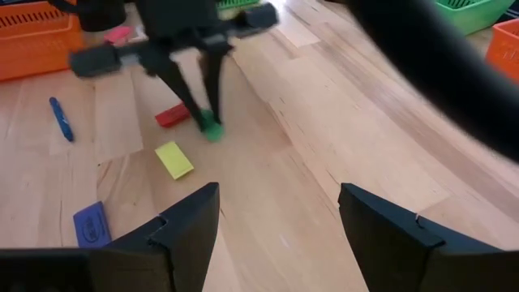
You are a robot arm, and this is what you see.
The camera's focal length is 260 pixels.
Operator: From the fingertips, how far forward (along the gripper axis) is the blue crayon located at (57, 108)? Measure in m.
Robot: Approximately 0.207 meters.
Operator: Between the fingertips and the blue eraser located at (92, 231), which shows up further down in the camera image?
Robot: In the camera image, the blue eraser located at (92, 231) appears further down.
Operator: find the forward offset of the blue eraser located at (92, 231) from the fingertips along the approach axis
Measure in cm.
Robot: About 7.2 centimeters.
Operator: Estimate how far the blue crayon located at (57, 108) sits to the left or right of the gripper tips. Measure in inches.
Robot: Roughly 9.7 inches to the left for the blue crayon located at (57, 108).
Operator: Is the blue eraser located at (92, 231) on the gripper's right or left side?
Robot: It's left for the blue eraser located at (92, 231).
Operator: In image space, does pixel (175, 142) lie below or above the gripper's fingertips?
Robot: In the photo, pixel (175, 142) is above the gripper's fingertips.
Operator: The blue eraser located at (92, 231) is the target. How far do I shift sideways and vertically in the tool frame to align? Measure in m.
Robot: In the gripper's own frame, pointing the fingers straight at the blue eraser located at (92, 231) calls for a shift of 0.139 meters to the left and 0.077 meters down.
